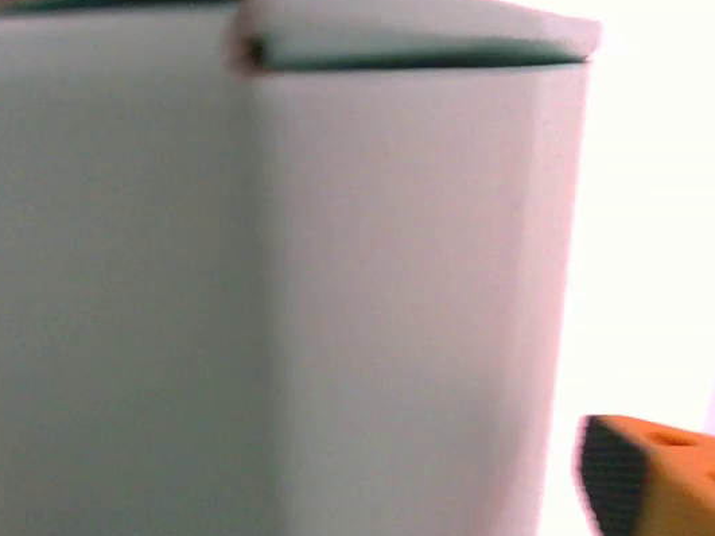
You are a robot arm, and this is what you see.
The point at (x=698, y=89) appears at a camera distance of twenty-four centimetres.
The depth of the point at (x=645, y=4) is eighteen centimetres.
The point at (x=599, y=61) is at a depth of seventeen centimetres.
The distance between the lens and the point at (x=699, y=344) is thirty-eight centimetres.
Between the point at (x=630, y=57) and the point at (x=624, y=527), the one that comes first in depth is the point at (x=624, y=527).
